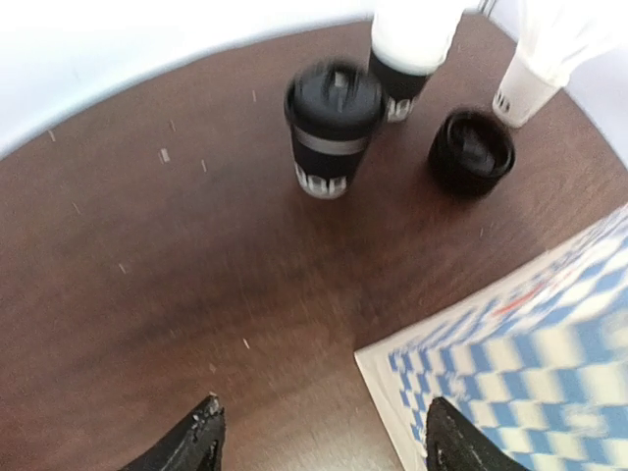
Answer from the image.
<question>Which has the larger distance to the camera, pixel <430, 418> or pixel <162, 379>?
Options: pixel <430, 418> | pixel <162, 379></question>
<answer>pixel <162, 379></answer>
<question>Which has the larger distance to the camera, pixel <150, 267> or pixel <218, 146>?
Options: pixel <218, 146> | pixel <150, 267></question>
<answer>pixel <218, 146></answer>
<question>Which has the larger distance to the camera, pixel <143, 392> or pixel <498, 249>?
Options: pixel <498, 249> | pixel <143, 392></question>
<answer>pixel <498, 249></answer>
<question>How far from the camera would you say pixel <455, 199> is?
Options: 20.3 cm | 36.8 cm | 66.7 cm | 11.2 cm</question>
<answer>36.8 cm</answer>
